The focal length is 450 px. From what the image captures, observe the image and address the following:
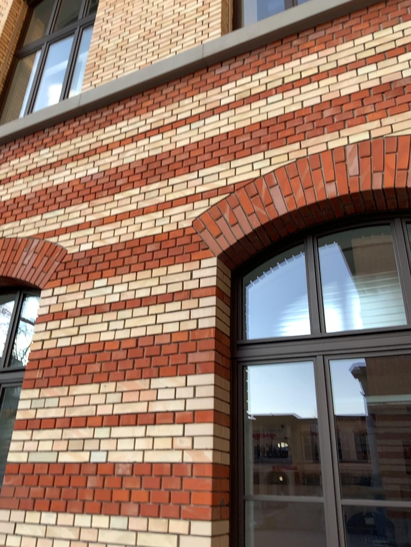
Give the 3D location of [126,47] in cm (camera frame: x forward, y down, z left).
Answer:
(452, -220, 78)

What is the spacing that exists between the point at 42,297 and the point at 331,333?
223cm

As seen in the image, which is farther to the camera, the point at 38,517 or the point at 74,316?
the point at 74,316

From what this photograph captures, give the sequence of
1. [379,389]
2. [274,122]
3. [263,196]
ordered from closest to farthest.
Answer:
[263,196] < [274,122] < [379,389]

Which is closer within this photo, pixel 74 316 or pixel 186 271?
pixel 186 271

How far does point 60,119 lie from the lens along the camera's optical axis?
4566 mm

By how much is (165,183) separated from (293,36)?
1.53 m

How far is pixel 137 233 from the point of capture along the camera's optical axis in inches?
135

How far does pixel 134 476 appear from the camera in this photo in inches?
104

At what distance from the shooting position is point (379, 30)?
318 cm

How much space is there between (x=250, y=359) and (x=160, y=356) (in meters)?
0.58

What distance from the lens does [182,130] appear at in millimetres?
3686

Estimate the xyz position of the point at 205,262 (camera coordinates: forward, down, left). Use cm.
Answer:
(302, -3, -1)

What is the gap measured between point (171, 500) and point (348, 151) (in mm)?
2343

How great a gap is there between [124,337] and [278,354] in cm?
104

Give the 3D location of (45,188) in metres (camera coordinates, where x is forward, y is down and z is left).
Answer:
(4.20, -0.74, 1.48)

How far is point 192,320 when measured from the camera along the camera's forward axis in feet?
9.50

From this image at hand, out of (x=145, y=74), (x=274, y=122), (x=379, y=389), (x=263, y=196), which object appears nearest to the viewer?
(x=263, y=196)

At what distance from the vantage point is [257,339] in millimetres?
3008

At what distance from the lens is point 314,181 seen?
2.94m

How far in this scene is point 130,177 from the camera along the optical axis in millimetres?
3738

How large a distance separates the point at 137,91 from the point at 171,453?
10.4 ft
